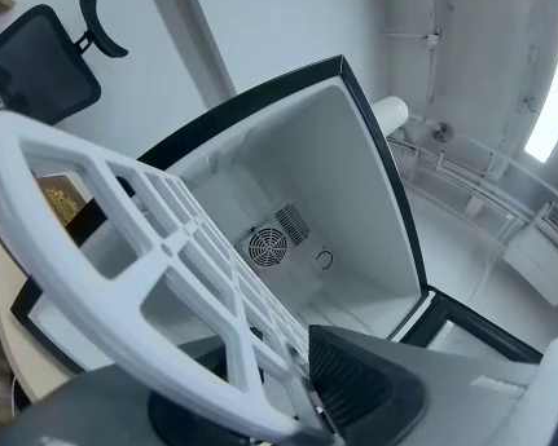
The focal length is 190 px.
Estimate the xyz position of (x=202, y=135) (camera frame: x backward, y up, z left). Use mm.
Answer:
(-147, 72, 62)

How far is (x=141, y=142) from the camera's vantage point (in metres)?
0.928

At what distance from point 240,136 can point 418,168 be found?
245.3cm

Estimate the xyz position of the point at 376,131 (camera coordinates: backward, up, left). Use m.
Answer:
(-0.203, 0.108, -0.112)

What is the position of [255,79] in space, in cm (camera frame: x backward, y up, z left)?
(-102.0, 85.4, 14.0)

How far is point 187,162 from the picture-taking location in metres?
0.147

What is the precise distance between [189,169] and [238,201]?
0.208 metres

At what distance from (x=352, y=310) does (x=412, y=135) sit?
2140 mm

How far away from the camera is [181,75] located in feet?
2.817

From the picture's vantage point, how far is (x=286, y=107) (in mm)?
172

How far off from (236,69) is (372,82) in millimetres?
1254

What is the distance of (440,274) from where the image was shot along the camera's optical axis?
1.499 m

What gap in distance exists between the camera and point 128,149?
2.963 ft

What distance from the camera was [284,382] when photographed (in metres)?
0.077

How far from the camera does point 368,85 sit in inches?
57.33

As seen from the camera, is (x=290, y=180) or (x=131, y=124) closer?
(x=290, y=180)

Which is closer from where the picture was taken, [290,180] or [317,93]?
[317,93]

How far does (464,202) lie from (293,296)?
2347 millimetres

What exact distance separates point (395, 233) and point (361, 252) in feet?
0.382

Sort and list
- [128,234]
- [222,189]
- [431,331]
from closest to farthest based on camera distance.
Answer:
[128,234]
[431,331]
[222,189]

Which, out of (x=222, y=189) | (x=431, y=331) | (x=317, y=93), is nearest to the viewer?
(x=317, y=93)

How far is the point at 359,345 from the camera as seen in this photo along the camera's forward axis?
67 mm

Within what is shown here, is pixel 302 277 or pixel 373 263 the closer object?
pixel 373 263
